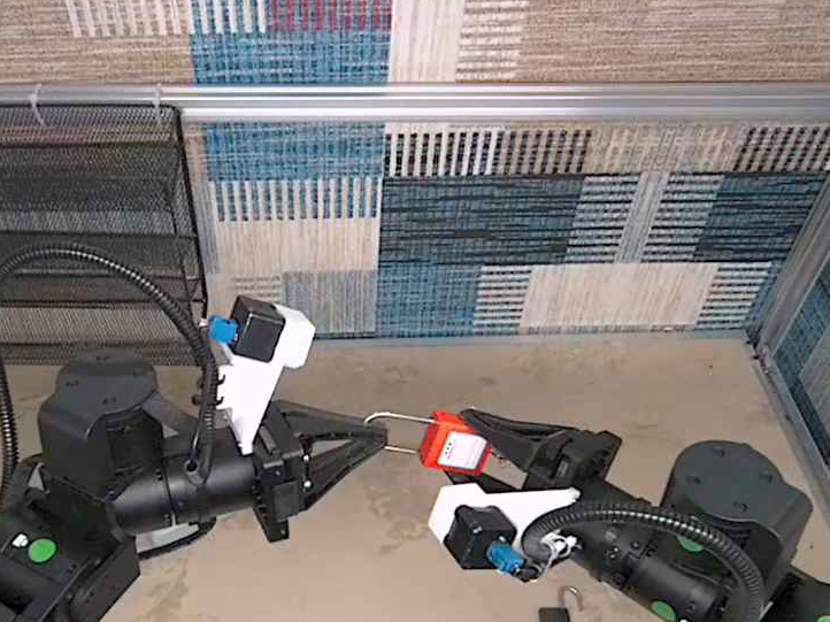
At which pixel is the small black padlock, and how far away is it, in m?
(550, 620), 0.967 m
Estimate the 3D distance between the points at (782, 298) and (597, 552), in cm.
86.6
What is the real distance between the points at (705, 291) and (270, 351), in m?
0.92
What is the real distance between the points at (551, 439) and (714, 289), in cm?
80.7
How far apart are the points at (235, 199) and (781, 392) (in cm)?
81.6
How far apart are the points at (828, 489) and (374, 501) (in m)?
0.60
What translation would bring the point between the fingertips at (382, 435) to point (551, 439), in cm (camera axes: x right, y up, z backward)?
10.7, -0.3, 4.4
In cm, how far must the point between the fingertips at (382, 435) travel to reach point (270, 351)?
11.7
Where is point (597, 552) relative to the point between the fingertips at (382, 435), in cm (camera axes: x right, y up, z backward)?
13.0, -7.3, 6.8
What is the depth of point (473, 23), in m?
0.93
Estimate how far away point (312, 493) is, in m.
0.59
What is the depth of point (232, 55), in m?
0.95
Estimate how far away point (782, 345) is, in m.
1.26
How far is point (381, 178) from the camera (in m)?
1.09
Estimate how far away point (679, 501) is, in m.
0.47
